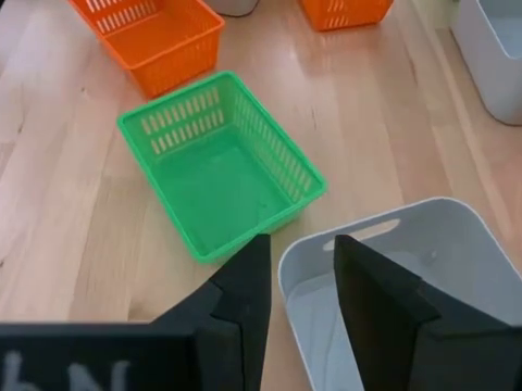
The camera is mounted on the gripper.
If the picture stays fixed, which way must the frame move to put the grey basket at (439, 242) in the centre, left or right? Right.
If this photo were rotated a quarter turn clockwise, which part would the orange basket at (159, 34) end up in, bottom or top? Top.
